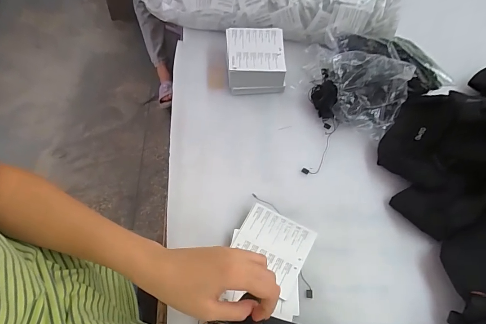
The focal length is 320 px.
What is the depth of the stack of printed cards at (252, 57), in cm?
54.1
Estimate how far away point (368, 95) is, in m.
0.444
